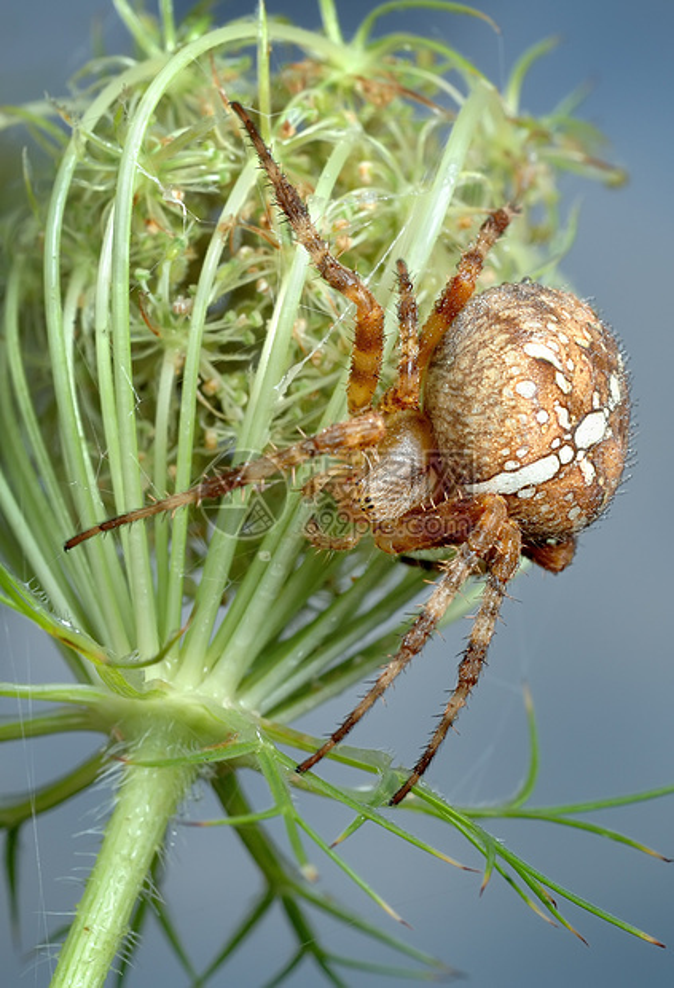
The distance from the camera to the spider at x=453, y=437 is 2.8in.
